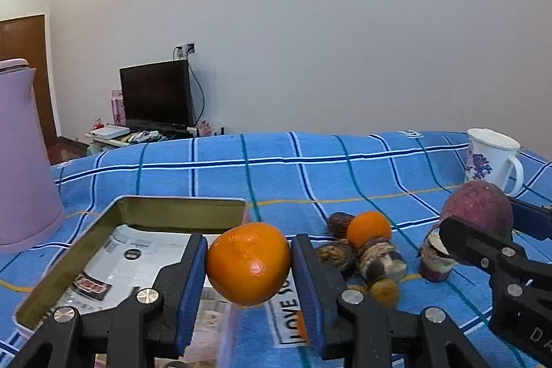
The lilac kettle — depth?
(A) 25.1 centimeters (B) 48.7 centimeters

(A)

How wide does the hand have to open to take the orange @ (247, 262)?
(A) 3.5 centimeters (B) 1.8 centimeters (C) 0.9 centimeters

(A)

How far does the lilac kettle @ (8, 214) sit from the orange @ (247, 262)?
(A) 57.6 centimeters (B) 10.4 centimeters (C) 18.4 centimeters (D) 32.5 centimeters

(D)

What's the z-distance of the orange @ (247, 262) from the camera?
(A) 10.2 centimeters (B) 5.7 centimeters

(A)

